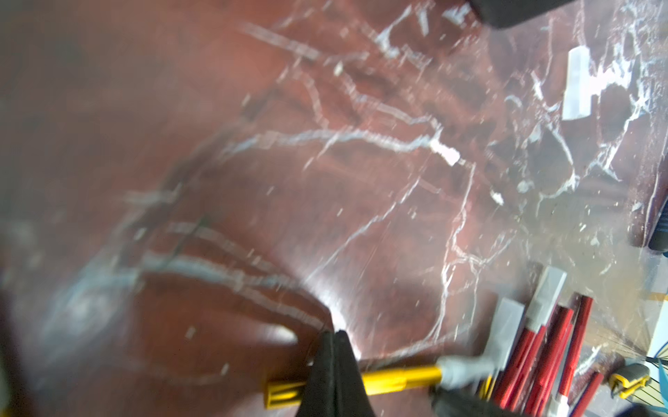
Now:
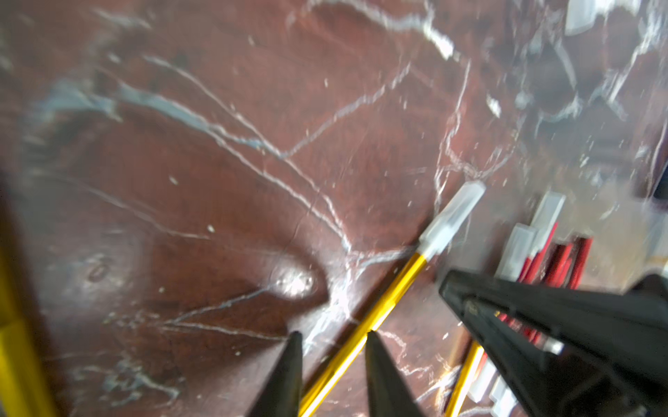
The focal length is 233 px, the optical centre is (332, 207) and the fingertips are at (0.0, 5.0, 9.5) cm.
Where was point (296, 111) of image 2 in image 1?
[312, 243]
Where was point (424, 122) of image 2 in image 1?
[431, 226]
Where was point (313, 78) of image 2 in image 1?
[328, 210]
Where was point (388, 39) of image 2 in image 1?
[398, 161]
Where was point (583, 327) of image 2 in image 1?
out of view
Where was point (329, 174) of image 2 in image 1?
[342, 293]
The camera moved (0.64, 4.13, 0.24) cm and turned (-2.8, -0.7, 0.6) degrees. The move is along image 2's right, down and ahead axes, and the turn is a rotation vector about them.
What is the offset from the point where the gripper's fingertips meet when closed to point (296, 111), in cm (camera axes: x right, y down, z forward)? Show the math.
In image 1: (312, 243)
Lens distortion: small
Without the rotation = (312, 243) rotated by (2.8, 0.7, -0.6) degrees = (315, 232)
Parallax in y = 232 - 111 = 121 px
Pixels from centre = 232 - 207 = 25 px
Depth = (focal length × move down - pixels from centre × move ahead) / parallax = (233 × 4.13 - 25 × 0.24) / 121 = (962.29 - 6) / 121 = 956.29 / 121 = 7.9 cm
Right of the camera ≈ -1.2 cm
Down from the camera ≈ -3.1 cm
Offset = (right, down, depth) - fingertips = (-1.2, -3.1, 7.9) - (0.0, 5.0, 9.5) = (-1.2, -8.1, -1.6) cm
If I closed now, would that point be between the fingertips? no
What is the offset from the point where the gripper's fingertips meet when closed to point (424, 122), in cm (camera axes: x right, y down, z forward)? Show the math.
In image 1: (431, 226)
Lens distortion: small, but non-square pixels can throw off triangulation
Depth ≈ 11.3 cm
Right of the camera ≈ 4.5 cm
Down from the camera ≈ -3.9 cm
Offset = (right, down, depth) - fingertips = (4.5, -3.9, 11.3) - (0.0, 5.0, 9.5) = (4.5, -8.9, 1.8) cm
If I closed now, would that point be between the fingertips? no
